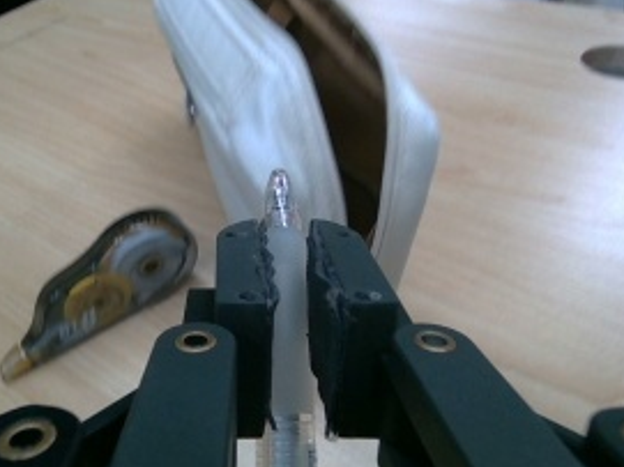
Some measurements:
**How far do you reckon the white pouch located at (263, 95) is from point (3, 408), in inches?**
6.6

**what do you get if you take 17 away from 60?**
it's 43

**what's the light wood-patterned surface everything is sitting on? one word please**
table

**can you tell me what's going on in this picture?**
a dark two-fingered gripper is holding a pen-like item in front of a white pouch, with a correction tape lying off to the left on a wooden surface.

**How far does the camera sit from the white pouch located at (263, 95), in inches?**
6.2

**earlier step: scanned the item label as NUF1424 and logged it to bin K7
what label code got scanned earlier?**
the scanned label code was NUF1424.

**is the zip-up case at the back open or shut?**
it's open.

